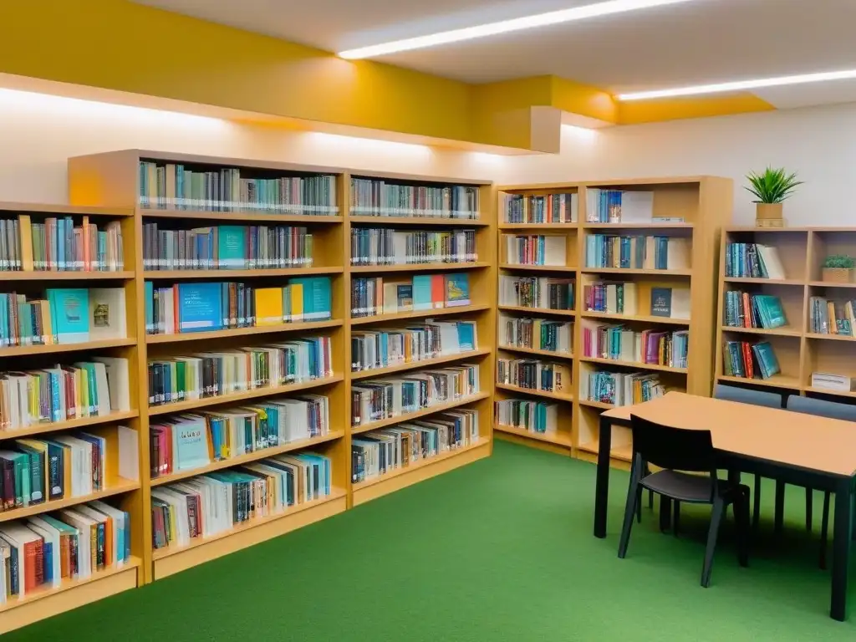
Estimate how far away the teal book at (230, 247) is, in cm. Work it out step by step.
Edges: (231, 225), (231, 269)
Actual size ≈ 25.2 cm
Size in pixels = 269 - 225 = 44 px
Focal length ≈ 760 px
Depth = focal length × actual size / size in pixels = 760 × 25.2 / 44 = 435.3 cm
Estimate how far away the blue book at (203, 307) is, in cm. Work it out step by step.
Edges: (200, 282), (200, 331)
Actual size ≈ 27.4 cm
Size in pixels = 331 - 282 = 49 px
Depth = focal length × actual size / size in pixels = 760 × 27.4 / 49 = 425.0 cm
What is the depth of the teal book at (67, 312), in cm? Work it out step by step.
Edges: (67, 288), (67, 343)
Actual size ≈ 27.1 cm
Size in pixels = 343 - 288 = 55 px
Depth = focal length × actual size / size in pixels = 760 × 27.1 / 55 = 374.5 cm
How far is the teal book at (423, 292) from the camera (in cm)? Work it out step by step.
Edges: (421, 275), (422, 309)
Actual size ≈ 25.8 cm
Size in pixels = √((422 - 421)² + (309 - 275)²) = 34 px
Depth = focal length × actual size / size in pixels = 760 × 25.8 / 34 = 576.7 cm
